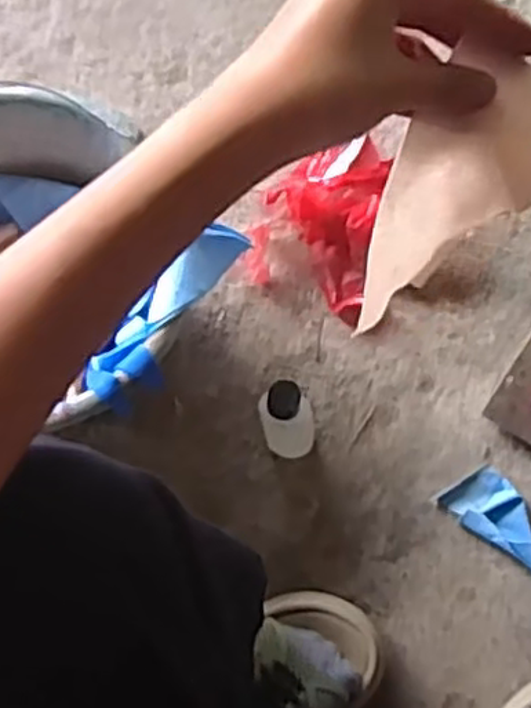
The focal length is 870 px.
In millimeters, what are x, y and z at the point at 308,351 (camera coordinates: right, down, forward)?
(37, -1, 738)

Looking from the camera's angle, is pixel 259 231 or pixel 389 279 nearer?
pixel 389 279

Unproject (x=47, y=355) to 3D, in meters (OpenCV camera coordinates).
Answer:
(-0.069, 0.001, 0.280)

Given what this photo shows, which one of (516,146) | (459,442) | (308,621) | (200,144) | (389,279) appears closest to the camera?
(200,144)

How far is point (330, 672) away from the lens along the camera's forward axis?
24.10 inches

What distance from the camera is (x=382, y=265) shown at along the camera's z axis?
46.7 cm

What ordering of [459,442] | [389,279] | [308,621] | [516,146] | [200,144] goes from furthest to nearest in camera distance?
[459,442]
[308,621]
[389,279]
[516,146]
[200,144]

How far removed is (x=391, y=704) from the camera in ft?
2.117

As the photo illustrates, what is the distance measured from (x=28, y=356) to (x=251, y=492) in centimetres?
44.6

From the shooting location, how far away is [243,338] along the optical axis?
0.744m

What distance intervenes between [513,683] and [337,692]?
145 millimetres

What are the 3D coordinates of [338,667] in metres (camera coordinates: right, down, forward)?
(0.053, 0.228, 0.617)

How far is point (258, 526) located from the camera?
692 millimetres

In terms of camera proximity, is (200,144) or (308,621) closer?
(200,144)

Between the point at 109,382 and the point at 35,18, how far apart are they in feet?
1.501

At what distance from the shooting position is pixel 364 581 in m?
0.678

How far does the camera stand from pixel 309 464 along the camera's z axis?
710 millimetres

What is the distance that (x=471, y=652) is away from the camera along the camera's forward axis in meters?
0.657

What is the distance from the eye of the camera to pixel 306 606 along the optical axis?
63.6 centimetres

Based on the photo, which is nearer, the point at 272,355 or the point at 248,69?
the point at 248,69

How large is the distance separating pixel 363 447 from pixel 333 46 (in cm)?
45.2

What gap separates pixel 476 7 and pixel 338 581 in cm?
46.2

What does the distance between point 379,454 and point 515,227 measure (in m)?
0.241
